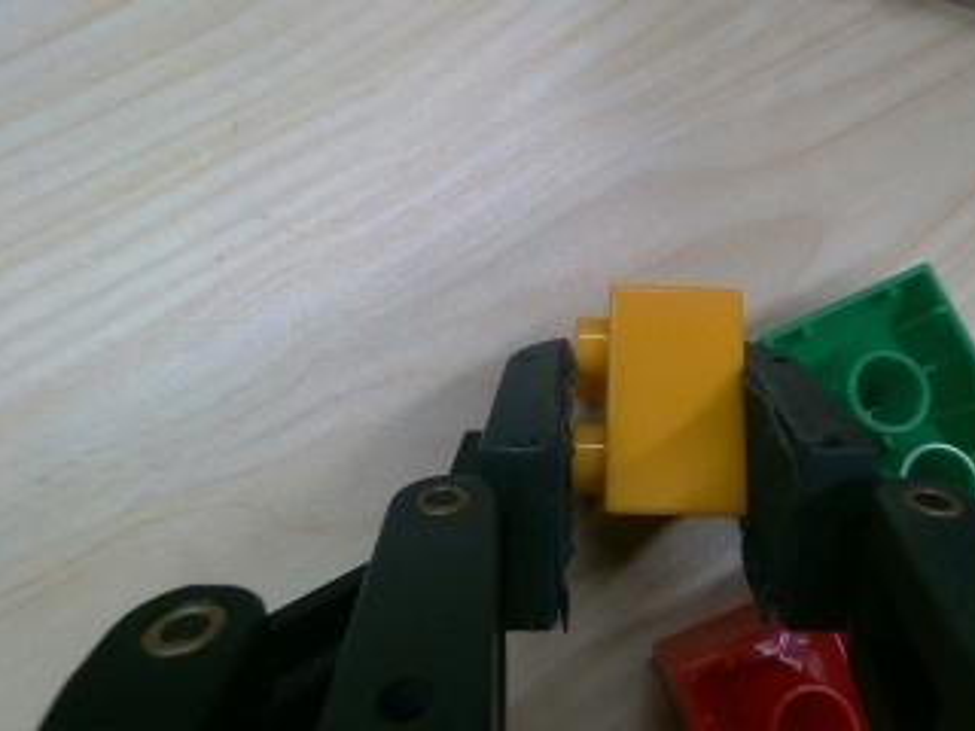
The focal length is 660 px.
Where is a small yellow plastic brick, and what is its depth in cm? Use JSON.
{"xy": [659, 351], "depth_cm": 9.0}
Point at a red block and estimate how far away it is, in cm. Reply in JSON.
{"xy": [754, 677], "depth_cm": 9.4}
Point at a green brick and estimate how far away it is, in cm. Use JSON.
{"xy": [885, 345], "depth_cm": 10.8}
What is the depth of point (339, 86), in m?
0.13
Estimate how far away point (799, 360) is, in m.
0.10
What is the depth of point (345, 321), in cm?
12.2
